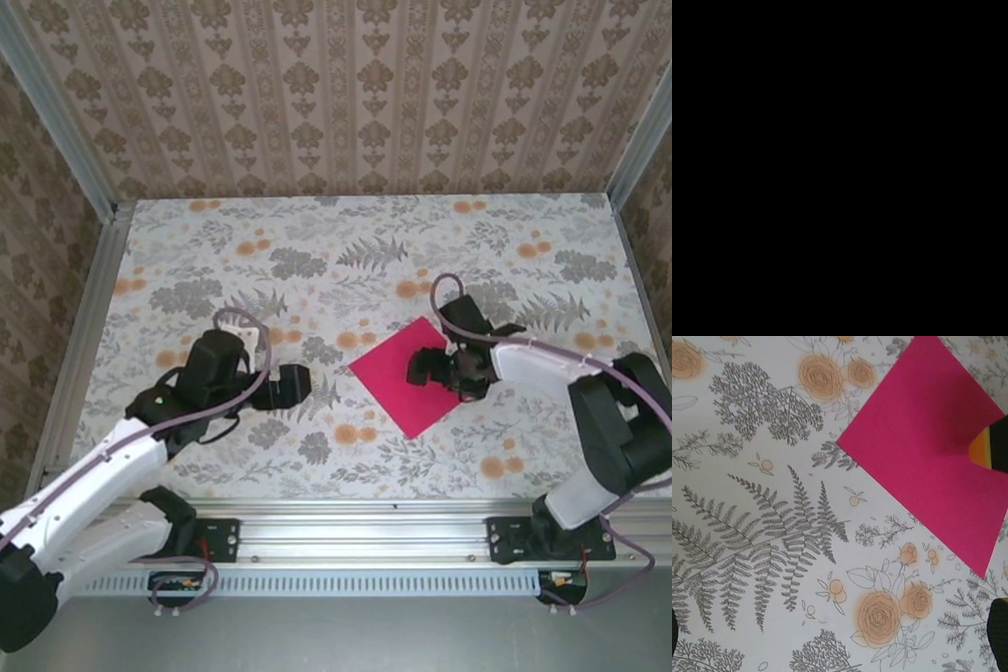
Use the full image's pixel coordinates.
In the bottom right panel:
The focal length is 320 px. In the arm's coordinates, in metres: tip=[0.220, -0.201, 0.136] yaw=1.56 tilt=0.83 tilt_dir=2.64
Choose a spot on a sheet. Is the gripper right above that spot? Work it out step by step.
Sheet: pixel (929, 456)
Where the gripper would land: (739, 596)
Offset right in the picture ~ 0.168 m
Offset up in the picture ~ 0.122 m
Picture right, in the arm's axes = (cos(yaw), sin(yaw)) = (cos(1.56), sin(1.56)) = (0.011, 1.000)
Picture up, in the arm's axes = (-sin(yaw), cos(yaw)) = (-1.000, 0.011)
Move = offset right * picture right + offset up * picture up = 0.168 * (0.011, 1.000) + 0.122 * (-1.000, 0.011) = (-0.120, 0.169) m
Goal = tip + move = (0.220, -0.201) + (-0.120, 0.169) = (0.100, -0.032) m
Distance to move = sqrt((-0.120)**2 + 0.169**2) = 0.207 m
Lined up (within 0.02 m)? 0.207 >= 0.02, so no
